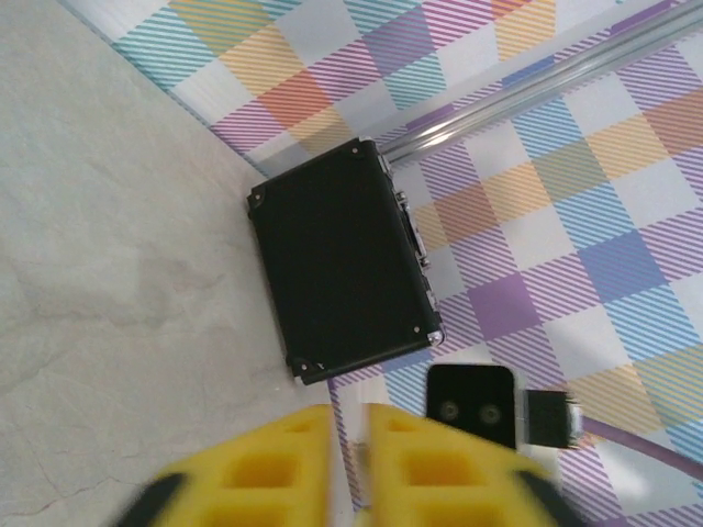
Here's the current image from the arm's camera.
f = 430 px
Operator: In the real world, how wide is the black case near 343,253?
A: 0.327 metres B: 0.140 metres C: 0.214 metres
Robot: C
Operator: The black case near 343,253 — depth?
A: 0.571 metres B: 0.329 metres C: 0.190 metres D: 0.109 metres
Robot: A
